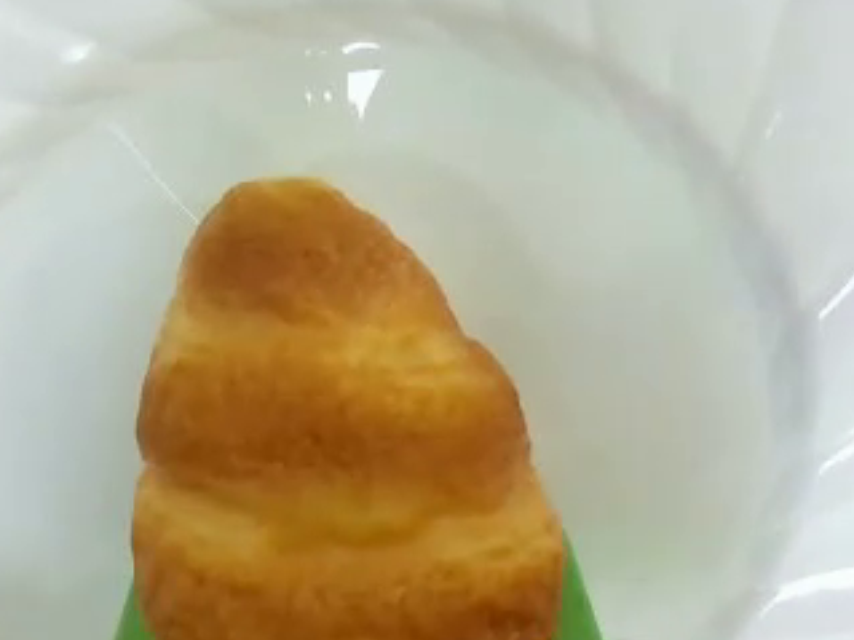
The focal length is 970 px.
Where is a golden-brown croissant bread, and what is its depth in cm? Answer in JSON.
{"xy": [349, 531], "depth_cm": 10.1}
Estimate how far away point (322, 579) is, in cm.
10.0
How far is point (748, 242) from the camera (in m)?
0.128
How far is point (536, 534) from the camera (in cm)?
10.8
